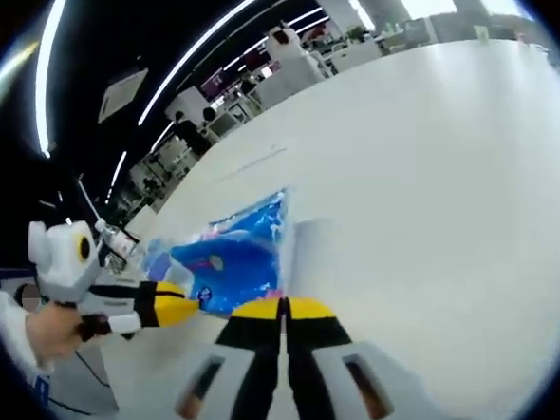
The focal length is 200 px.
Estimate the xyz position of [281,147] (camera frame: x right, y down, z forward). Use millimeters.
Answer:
(3, -123, 380)

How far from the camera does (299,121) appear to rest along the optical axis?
0.444m

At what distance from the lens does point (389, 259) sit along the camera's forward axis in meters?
0.116

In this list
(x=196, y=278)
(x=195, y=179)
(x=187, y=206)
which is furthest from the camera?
(x=195, y=179)

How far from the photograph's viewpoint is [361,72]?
50.3 cm

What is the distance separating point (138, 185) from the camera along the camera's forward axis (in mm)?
4559

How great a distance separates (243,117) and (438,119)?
327.7cm

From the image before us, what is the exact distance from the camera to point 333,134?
0.289 m

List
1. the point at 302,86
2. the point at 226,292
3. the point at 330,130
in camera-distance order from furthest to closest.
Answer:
the point at 302,86, the point at 330,130, the point at 226,292

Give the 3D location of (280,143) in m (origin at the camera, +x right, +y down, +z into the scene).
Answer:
(0.001, -0.138, 0.400)

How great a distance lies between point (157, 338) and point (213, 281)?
6.00 inches

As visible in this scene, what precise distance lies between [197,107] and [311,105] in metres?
5.480

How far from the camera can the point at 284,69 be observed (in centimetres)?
102.6

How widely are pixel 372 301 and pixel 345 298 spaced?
19 mm

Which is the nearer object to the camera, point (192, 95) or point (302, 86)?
point (302, 86)

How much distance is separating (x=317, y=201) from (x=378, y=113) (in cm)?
18.8

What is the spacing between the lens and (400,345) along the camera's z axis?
75 mm

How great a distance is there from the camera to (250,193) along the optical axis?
31.6 centimetres

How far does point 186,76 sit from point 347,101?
5.772 m

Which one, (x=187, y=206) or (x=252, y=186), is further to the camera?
(x=187, y=206)

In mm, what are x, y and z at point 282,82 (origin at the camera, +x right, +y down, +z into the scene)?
(13, -815, 1084)

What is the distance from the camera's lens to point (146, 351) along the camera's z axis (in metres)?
0.188
